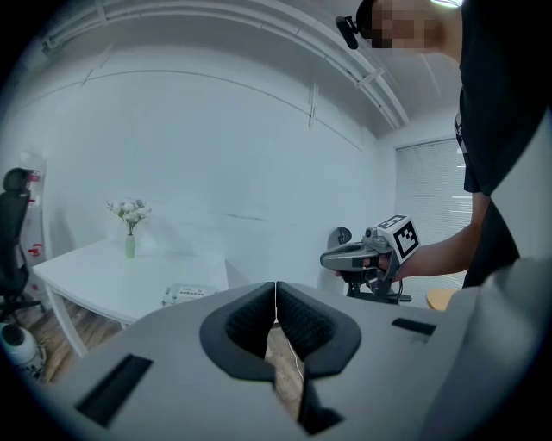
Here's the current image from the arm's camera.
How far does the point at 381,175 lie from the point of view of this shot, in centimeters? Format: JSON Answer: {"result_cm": 179.6}
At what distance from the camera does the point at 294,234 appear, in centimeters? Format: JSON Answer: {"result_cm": 126.2}
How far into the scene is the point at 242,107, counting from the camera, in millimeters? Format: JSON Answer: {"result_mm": 955}
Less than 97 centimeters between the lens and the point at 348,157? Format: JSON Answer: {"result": false}
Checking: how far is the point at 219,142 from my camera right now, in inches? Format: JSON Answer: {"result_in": 36.2}
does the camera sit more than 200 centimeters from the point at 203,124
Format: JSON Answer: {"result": false}
